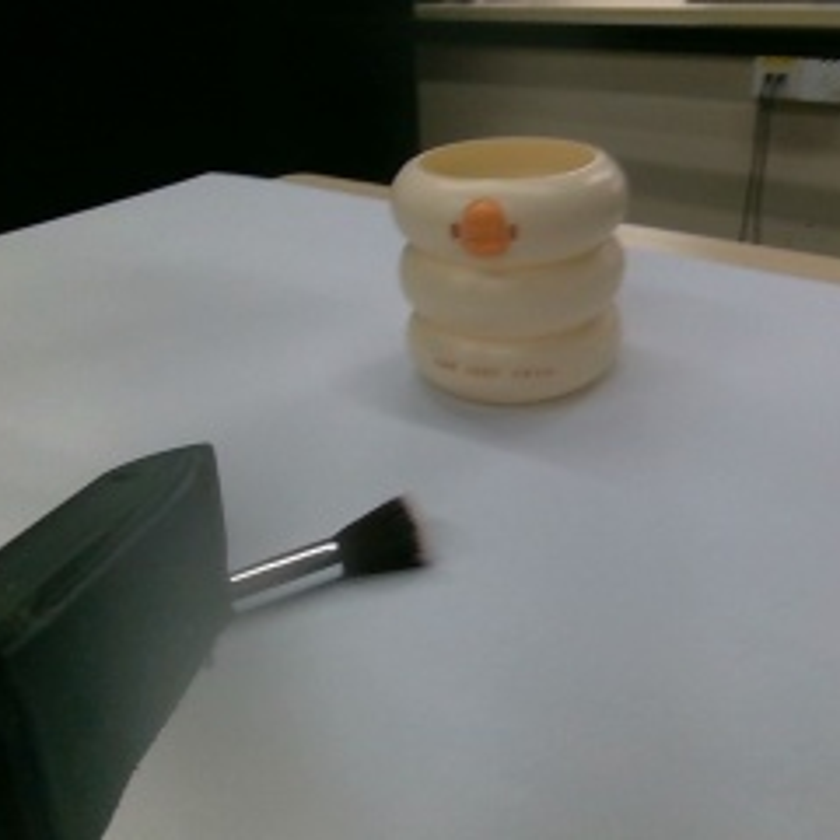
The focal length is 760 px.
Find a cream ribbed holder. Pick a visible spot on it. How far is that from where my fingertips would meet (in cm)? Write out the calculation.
Where the fingertips would meet: at (583, 462), depth ≈ 11.2 cm
Cream ribbed holder: at (505, 201), depth ≈ 29.3 cm
Ahead = object depth - fingertip depth = 29.3 - 11.2 = 18.1 cm
Right of the fingertips ≈ -1.6 cm
Down from the fingertips ≈ -9.0 cm
Straight-line distance = sqrt(ahead^2 + right^2 + down^2) = sqrt(18.1^2 + (-1.6)^2 + (-9.0)^2) = 20.3 cm
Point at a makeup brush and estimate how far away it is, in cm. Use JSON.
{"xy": [372, 547], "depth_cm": 25.2}
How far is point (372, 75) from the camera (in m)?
1.42
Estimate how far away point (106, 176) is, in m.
1.20
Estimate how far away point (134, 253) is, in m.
0.54
